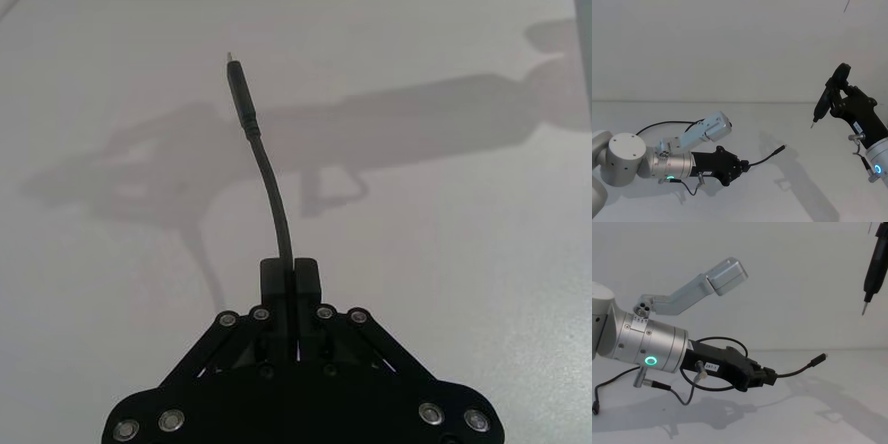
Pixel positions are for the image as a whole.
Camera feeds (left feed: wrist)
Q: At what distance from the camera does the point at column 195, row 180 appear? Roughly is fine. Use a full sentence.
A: Relative to the camera, the point at column 195, row 180 sits at a depth of 280 millimetres.
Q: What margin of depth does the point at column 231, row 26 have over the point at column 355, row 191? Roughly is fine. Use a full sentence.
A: Taking the point at column 355, row 191 as the reference, the point at column 231, row 26 is farther away by 120 millimetres.
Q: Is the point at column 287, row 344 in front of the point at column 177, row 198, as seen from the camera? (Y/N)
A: Y
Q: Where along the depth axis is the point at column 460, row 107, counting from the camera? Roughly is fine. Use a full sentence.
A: The point at column 460, row 107 sits 289 millimetres from the camera.
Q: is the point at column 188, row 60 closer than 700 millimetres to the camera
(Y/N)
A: Y
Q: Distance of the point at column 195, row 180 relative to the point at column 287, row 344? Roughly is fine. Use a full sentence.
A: The point at column 287, row 344 and the point at column 195, row 180 are 161 millimetres apart.
